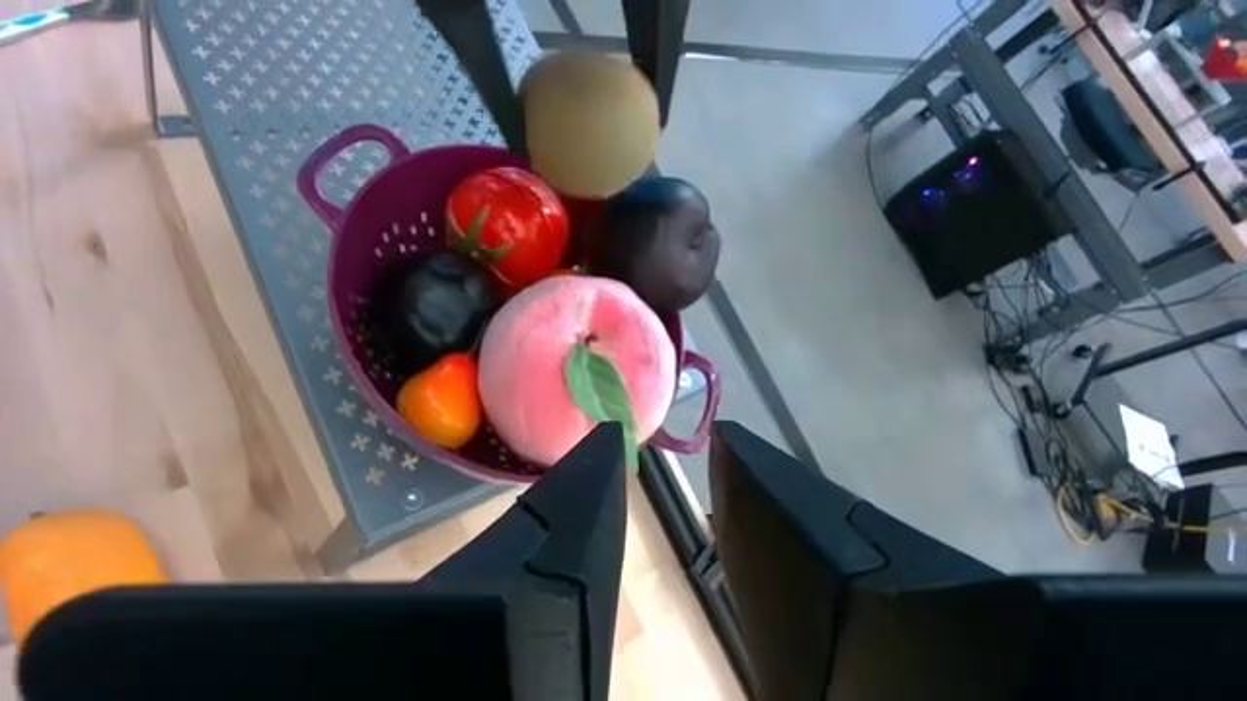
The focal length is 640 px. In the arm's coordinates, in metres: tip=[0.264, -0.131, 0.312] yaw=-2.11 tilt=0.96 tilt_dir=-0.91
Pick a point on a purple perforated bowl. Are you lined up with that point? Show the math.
Purple perforated bowl: pixel (382, 258)
Going straight down, the gripper lands at: (376, 624)
Offset right in the picture ≈ -0.048 m
Offset up in the picture ≈ 0.121 m
Picture right, in the arm's axes = (cos(yaw), sin(yaw)) = (cos(-2.11), sin(-2.11)) = (-0.513, -0.858)
Picture up, in the arm's axes = (-sin(yaw), cos(yaw)) = (0.858, -0.513)
Move = offset right × picture right + offset up × picture up = -0.048 × (-0.513, -0.858) + 0.121 × (0.858, -0.513) = (0.128, -0.021) m
Target = tip + move = (0.264, -0.131) + (0.128, -0.021) = (0.392, -0.152) m
Distance to move = √(0.128² + (-0.021)²) = 0.130 m
Lined up (within 0.02 m)? 0.130 ≥ 0.02, so no
